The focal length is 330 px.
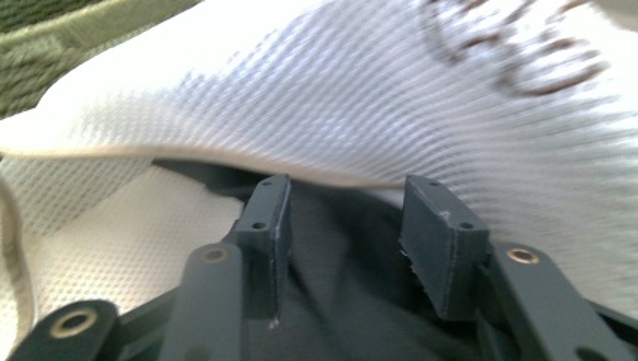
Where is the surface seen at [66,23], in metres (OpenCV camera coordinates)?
(-0.141, -0.088, 0.182)

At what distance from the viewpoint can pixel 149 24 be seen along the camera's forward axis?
215mm

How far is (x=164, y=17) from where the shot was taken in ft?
0.722

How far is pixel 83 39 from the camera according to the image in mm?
191

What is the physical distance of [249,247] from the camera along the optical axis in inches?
2.88

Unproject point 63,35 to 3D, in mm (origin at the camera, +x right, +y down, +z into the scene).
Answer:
(-143, -82, 183)

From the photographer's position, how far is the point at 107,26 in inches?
7.77

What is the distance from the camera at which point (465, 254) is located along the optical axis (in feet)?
0.238

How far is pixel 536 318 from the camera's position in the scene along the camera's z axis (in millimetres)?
52

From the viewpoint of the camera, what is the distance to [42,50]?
0.588 feet

